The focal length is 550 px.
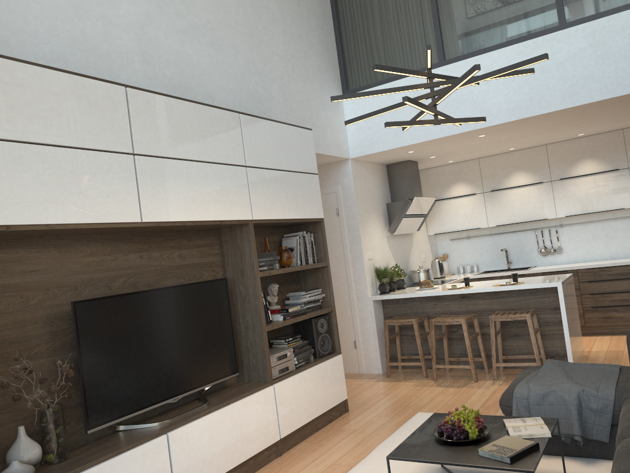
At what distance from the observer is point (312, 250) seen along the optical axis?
477 cm

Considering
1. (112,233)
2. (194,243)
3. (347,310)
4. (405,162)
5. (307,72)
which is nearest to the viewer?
(112,233)

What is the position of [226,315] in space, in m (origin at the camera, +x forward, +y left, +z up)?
(3.85, 0.62, -0.56)

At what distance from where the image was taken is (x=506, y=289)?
525 centimetres

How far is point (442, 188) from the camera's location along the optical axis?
302 inches

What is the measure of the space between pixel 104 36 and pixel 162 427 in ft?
7.93

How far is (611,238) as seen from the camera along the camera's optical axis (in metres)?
6.88

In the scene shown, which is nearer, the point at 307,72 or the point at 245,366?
the point at 245,366

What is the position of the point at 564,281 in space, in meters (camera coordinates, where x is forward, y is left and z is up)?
(5.14, -2.35, -0.42)

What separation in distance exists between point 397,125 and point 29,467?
2.37 metres

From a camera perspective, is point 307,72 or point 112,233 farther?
point 307,72

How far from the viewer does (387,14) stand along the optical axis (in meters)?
5.84

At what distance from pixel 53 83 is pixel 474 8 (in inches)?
164

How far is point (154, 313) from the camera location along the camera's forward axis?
131 inches

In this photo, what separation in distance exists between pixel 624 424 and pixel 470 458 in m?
0.75

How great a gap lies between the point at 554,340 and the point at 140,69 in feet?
14.3

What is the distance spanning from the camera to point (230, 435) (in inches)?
136

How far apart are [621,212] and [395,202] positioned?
9.35ft

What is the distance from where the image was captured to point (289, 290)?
4765 millimetres

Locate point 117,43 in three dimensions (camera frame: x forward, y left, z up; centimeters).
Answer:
(353, 128, 125)

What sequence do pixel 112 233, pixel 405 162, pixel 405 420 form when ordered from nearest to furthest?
pixel 112 233 → pixel 405 420 → pixel 405 162

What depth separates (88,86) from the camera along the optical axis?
114 inches

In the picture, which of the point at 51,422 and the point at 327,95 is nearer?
the point at 51,422
